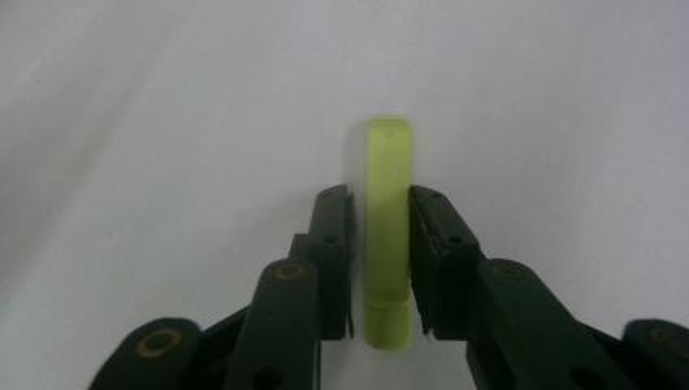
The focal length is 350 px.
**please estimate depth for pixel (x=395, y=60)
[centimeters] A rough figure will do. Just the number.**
12

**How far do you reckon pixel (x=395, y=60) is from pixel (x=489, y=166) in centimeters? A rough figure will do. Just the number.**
5

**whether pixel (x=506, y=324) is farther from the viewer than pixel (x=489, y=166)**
No.

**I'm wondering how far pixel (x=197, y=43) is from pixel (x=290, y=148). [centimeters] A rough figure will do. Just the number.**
5

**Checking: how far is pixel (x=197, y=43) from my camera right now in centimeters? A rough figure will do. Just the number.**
12

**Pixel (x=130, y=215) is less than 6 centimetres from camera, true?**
No.

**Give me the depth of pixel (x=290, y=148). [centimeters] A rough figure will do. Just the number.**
11

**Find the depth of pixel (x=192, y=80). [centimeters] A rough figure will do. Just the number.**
11

